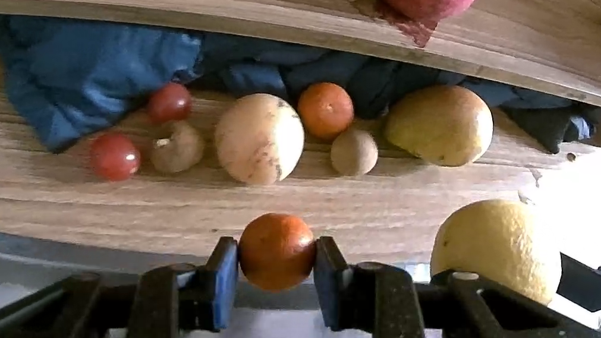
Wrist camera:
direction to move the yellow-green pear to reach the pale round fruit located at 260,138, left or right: left
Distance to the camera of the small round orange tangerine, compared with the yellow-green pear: closer.
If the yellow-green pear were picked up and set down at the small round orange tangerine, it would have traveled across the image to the left.
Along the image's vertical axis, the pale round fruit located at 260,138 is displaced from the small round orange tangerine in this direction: up.
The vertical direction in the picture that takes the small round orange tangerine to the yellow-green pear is up.
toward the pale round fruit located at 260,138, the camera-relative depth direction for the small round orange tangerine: farther
